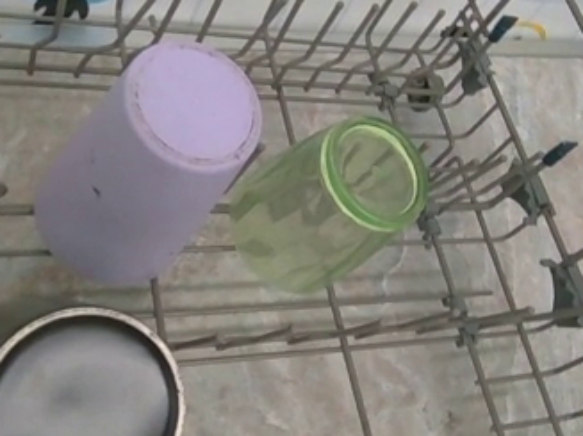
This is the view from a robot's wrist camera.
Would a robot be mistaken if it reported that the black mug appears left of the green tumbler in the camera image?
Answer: no
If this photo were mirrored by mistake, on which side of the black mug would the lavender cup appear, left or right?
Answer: left
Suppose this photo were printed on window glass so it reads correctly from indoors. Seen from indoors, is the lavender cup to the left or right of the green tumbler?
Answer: left
